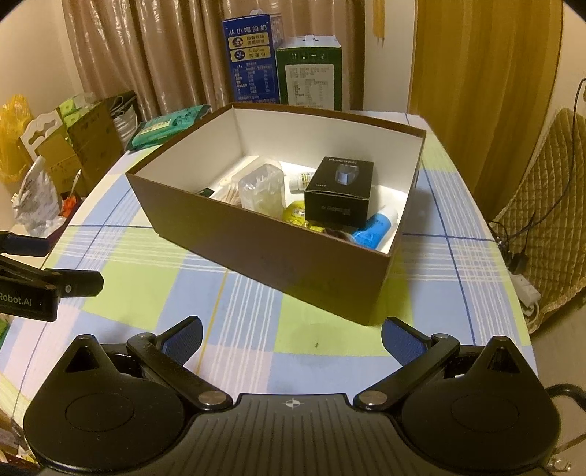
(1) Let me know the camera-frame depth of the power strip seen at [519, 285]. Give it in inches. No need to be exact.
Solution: 22 inches.
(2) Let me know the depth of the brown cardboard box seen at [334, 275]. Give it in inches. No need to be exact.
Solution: 9 inches.
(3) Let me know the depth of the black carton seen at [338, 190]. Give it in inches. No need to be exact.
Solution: 12 inches.
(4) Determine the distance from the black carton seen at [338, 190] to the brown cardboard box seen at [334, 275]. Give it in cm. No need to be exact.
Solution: 12 centimeters.
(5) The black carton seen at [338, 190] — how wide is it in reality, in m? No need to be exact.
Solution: 0.08 meters.
